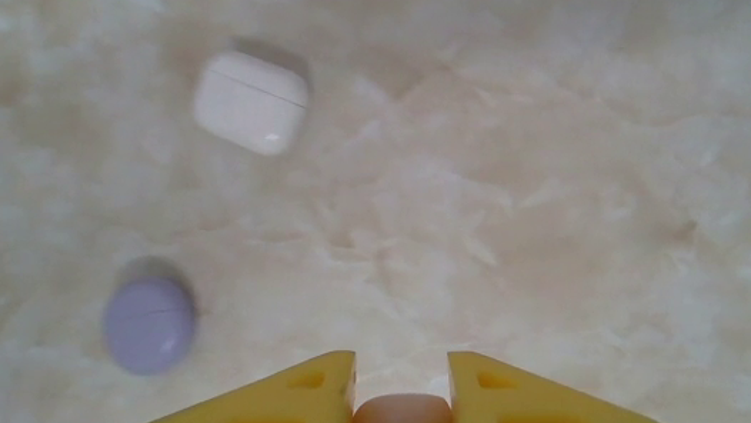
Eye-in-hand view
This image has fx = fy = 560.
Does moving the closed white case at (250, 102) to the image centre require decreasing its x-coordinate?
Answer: no
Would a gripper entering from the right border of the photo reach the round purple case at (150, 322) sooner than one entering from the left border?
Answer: no
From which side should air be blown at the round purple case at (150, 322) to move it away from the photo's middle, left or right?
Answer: right
